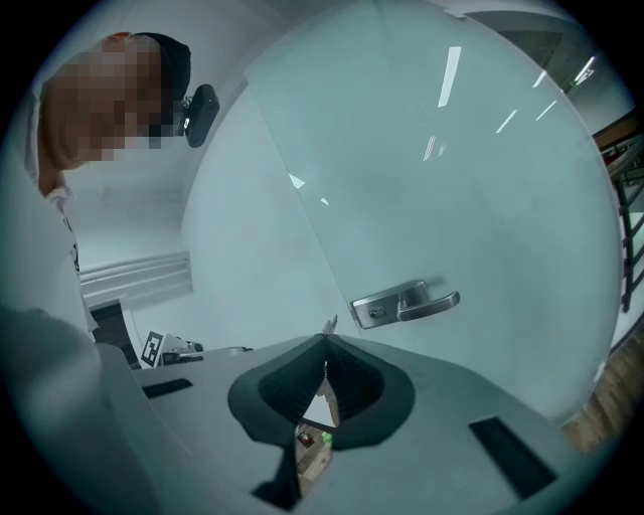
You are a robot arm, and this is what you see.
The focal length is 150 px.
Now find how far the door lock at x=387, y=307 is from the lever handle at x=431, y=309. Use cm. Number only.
9.8
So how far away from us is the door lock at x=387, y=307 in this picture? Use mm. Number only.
301
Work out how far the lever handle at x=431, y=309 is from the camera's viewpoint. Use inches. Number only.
8.4
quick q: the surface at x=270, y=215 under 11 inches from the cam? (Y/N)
N.
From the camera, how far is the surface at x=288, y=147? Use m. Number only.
0.444
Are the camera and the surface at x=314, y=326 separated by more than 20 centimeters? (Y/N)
Y.
